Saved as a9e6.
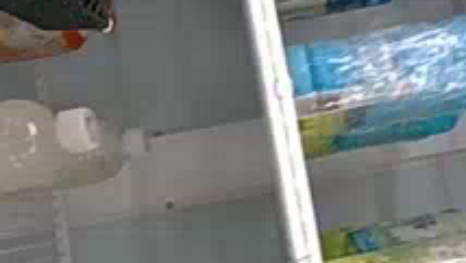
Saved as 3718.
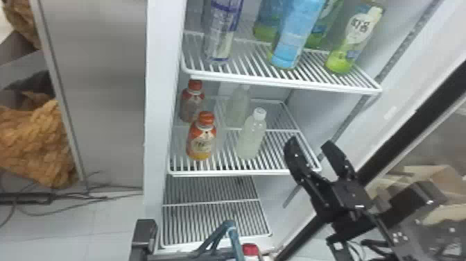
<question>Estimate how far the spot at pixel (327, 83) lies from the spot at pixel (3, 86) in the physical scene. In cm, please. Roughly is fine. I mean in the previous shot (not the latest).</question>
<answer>about 40 centimeters</answer>
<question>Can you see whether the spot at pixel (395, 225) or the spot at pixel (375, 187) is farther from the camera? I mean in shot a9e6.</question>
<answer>the spot at pixel (375, 187)</answer>
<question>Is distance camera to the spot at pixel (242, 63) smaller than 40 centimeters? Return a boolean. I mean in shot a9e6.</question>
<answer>false</answer>
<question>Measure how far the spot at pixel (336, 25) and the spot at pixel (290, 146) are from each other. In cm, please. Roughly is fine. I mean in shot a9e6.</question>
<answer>about 40 centimeters</answer>
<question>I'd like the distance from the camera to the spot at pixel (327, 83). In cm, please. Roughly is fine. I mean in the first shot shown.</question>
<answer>about 29 centimeters</answer>
